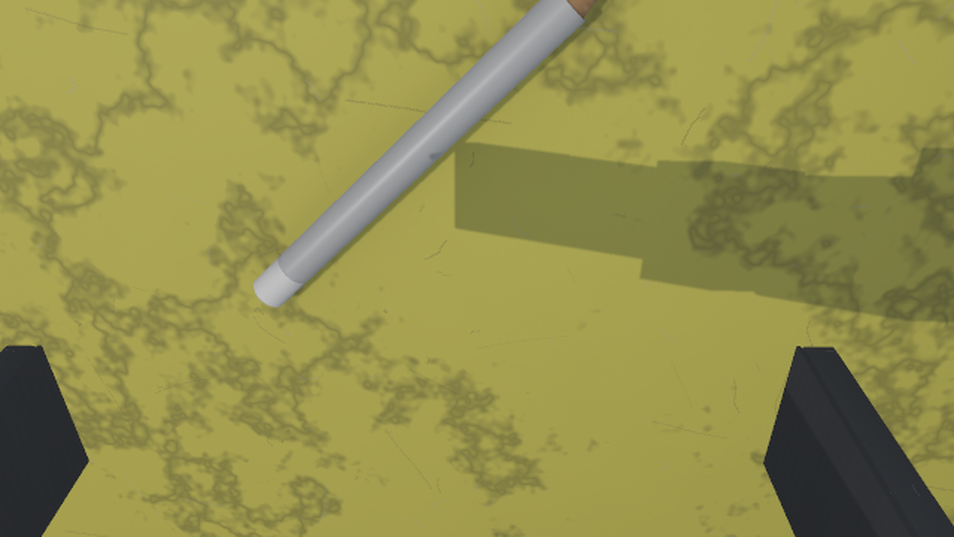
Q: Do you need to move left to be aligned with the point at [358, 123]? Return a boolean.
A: True
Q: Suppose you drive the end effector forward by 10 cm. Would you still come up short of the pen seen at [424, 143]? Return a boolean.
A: False
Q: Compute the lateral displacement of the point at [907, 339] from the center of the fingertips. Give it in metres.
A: Right: 0.130 m
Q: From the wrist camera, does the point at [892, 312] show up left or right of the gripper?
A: Right
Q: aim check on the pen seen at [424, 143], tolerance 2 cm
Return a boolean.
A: True
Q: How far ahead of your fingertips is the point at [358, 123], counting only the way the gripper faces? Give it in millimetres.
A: 96 mm
